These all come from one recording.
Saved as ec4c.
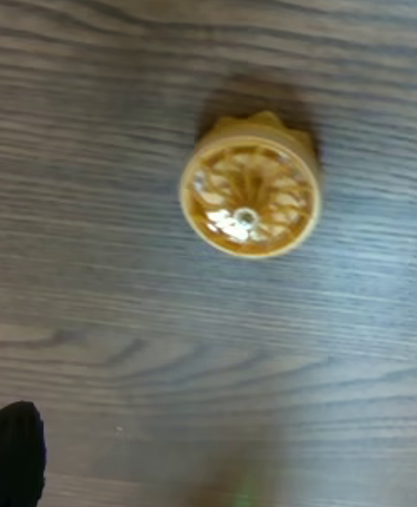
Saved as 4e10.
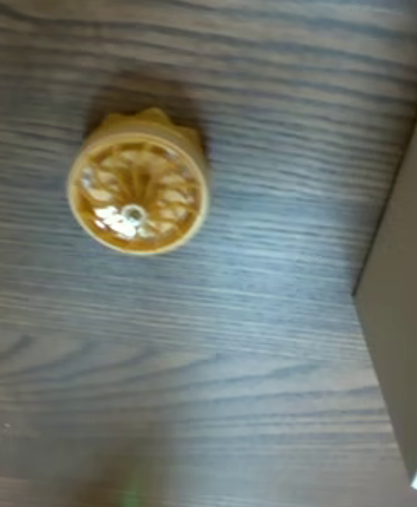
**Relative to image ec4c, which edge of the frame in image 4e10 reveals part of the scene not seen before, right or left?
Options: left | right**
right

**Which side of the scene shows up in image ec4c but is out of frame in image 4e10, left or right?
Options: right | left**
left

